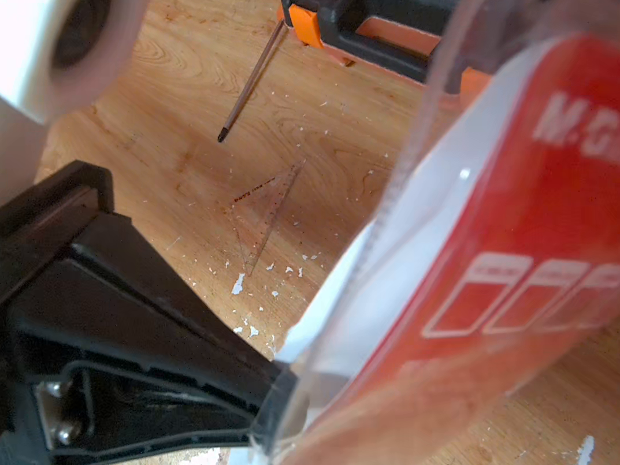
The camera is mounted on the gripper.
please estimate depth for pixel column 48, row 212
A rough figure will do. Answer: approximately 10 centimetres
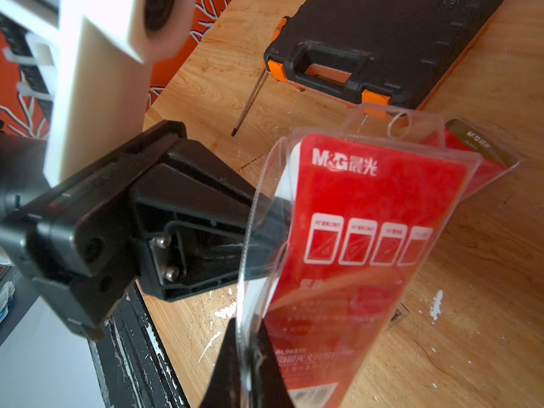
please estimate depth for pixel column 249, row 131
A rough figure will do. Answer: approximately 44 centimetres
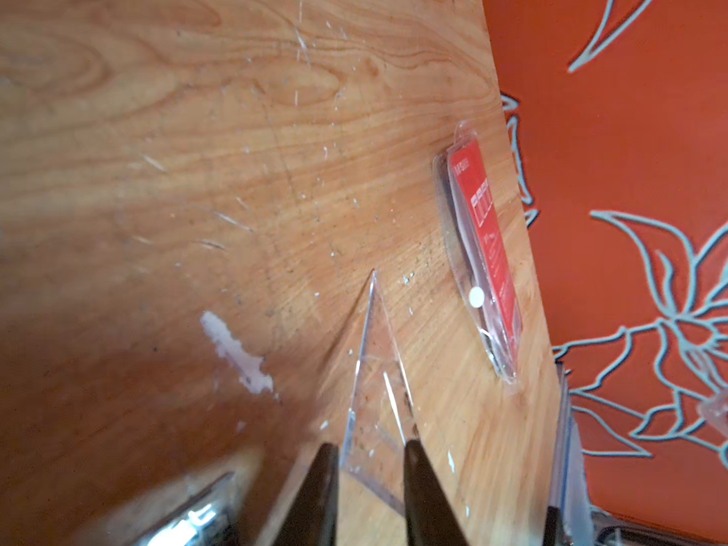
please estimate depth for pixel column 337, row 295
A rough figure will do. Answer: approximately 12 centimetres
